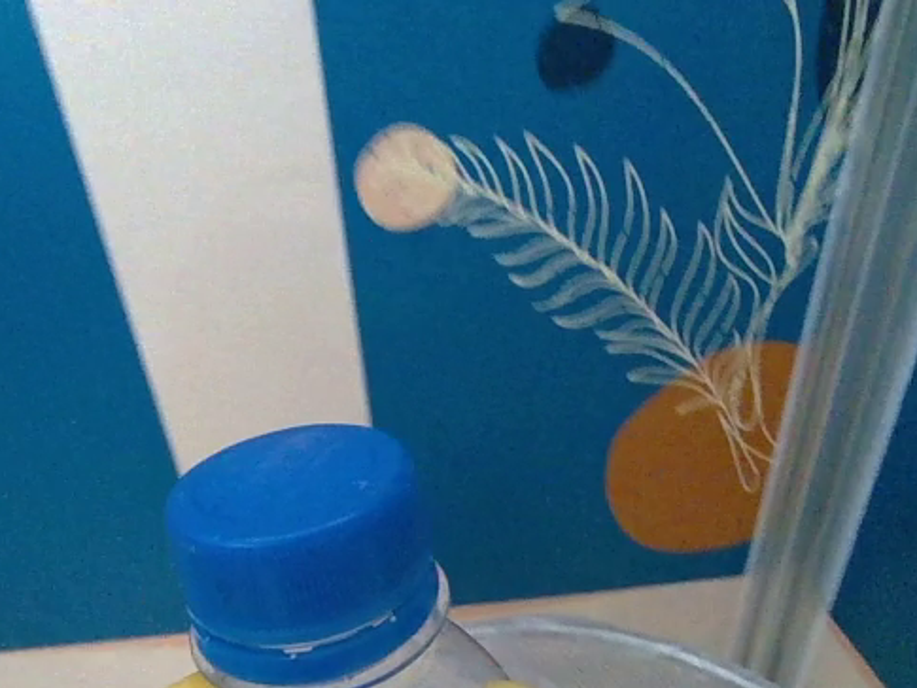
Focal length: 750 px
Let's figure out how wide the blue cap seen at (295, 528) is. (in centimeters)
2.8 centimeters
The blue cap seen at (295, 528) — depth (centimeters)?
7.7 centimeters
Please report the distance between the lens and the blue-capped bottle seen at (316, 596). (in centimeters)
7.8 centimeters
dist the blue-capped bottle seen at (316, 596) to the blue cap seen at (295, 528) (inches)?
0.3 inches
